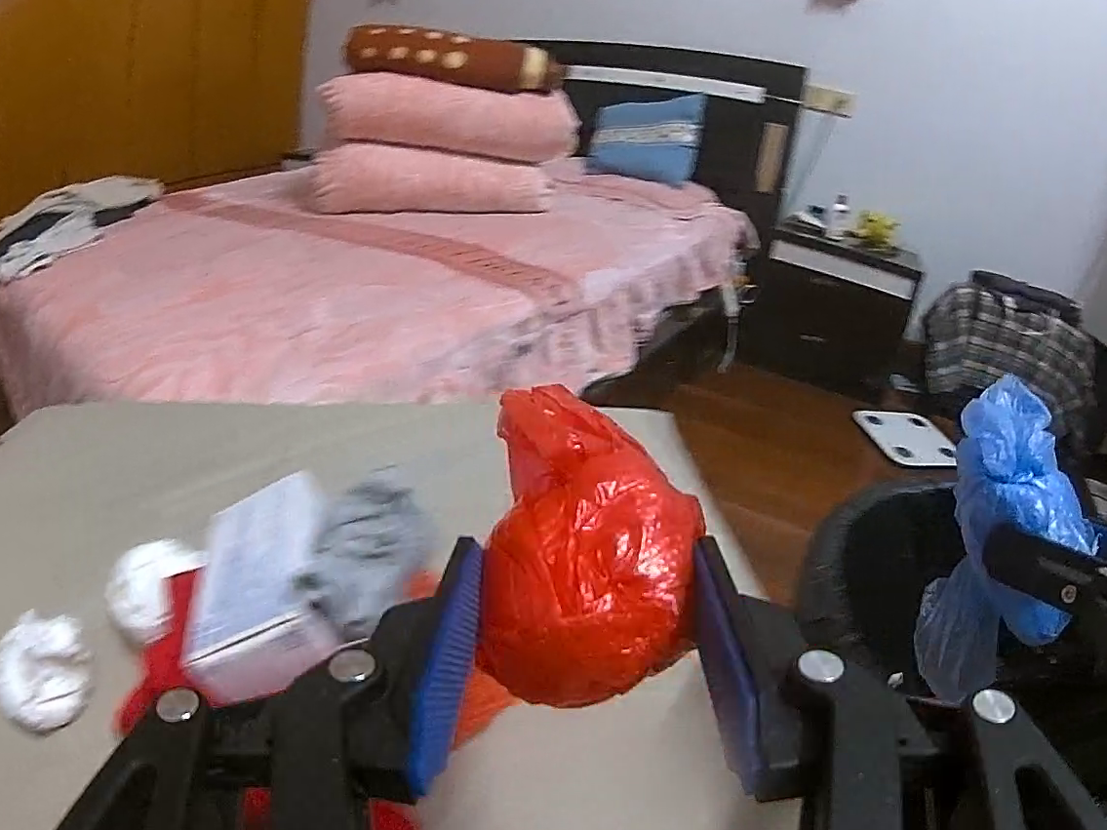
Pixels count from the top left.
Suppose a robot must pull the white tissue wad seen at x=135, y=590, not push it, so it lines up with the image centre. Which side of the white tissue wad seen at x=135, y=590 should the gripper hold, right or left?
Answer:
right
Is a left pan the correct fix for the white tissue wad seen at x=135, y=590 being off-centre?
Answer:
yes
